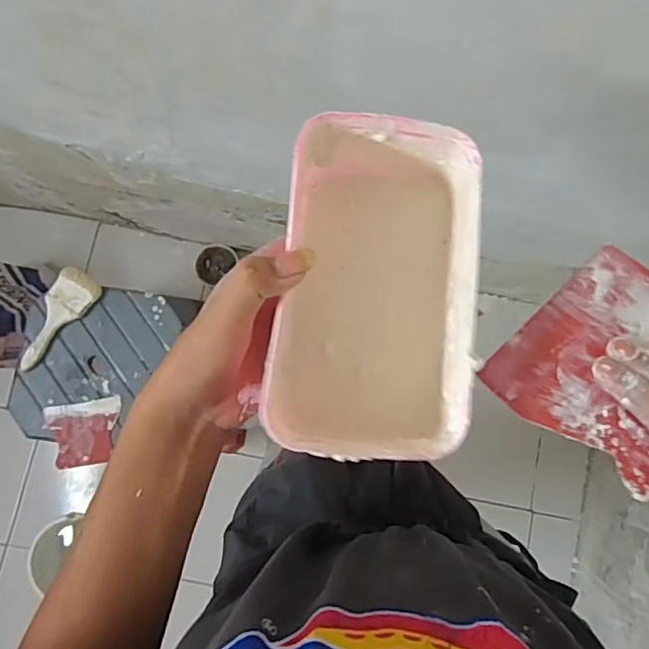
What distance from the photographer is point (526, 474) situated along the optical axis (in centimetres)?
136.8

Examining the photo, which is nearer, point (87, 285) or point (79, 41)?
point (79, 41)

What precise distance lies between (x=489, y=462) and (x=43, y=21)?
1.246 meters

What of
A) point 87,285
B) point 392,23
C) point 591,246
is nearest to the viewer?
point 392,23

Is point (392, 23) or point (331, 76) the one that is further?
point (331, 76)

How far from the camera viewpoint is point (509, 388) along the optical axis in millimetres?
308

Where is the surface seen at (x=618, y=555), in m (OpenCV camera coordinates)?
(0.617, 0.477, 1.134)

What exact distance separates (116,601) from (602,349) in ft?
1.031

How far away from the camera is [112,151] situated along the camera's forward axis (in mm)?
894

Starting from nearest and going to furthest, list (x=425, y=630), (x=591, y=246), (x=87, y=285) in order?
(x=425, y=630) < (x=591, y=246) < (x=87, y=285)

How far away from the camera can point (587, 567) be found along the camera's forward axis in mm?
1291

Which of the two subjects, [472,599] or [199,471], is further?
[199,471]

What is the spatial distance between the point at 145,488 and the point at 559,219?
62.6 cm

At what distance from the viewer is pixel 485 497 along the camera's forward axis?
4.481 ft

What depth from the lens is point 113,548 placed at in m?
0.335

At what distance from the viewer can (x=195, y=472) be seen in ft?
1.139

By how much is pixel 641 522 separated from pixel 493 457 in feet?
1.207

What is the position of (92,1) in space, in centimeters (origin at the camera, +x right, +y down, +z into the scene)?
(-19.8, -28.1, 48.3)

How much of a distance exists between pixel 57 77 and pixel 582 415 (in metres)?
0.690

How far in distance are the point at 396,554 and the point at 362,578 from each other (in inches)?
1.77

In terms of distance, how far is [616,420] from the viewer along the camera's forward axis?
0.293 metres

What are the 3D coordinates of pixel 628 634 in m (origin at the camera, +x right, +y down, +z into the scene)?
(0.578, 0.581, 1.035)

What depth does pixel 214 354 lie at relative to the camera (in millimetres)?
303
